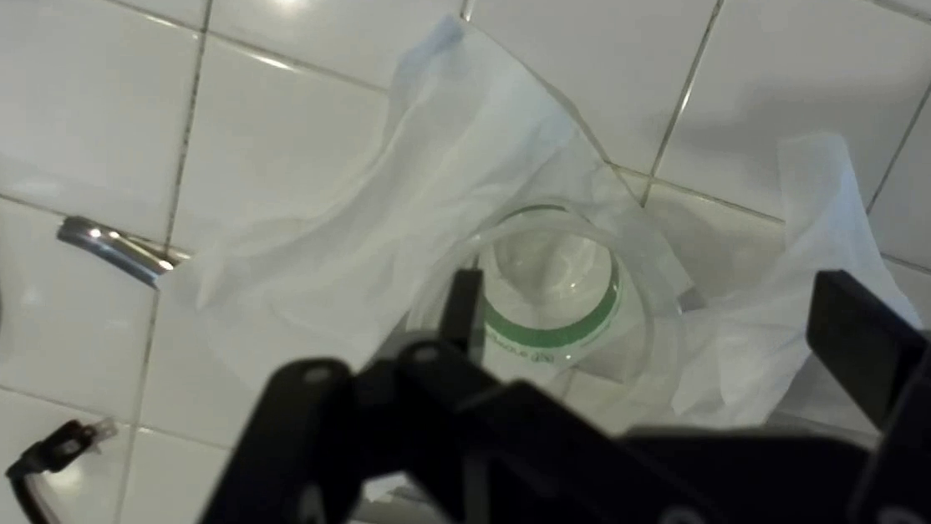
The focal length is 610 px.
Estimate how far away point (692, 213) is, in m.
0.312
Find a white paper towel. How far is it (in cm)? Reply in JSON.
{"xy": [353, 236], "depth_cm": 30.7}
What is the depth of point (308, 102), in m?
0.297
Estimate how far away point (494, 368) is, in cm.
32.0
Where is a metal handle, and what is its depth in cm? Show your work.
Pixel: (115, 249)
Edges: (58, 230), (167, 271)
Size in the image = √((167 − 58)² + (271 − 230)²) = 116 px
True size ≈ 5.6 cm
Distance = focal length × true size / size in the image = 610 × 5.6 / 116 = 29.4 cm
